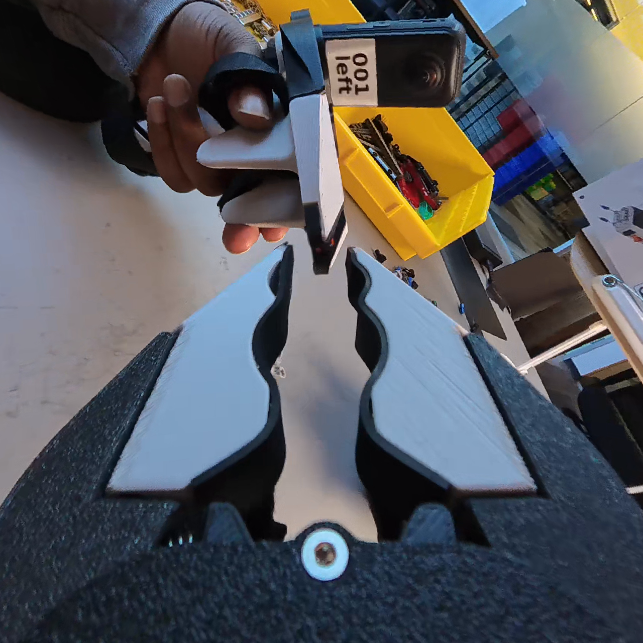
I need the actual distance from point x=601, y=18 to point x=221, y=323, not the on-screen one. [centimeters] 596.5
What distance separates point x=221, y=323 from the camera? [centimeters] 9.9
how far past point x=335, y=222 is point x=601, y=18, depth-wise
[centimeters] 393.7
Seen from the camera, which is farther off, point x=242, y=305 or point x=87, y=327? point x=87, y=327
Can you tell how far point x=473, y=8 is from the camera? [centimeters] 284.8
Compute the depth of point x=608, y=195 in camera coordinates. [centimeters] 37.0
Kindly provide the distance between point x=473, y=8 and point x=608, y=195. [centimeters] 344.0
